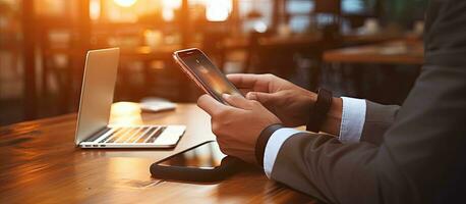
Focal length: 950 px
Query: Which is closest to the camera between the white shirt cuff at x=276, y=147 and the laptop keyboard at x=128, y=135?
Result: Between the white shirt cuff at x=276, y=147 and the laptop keyboard at x=128, y=135, the one that comes first in depth is the white shirt cuff.
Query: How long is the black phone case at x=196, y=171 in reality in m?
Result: The longest visible dimension of the black phone case at x=196, y=171 is 0.15 m.
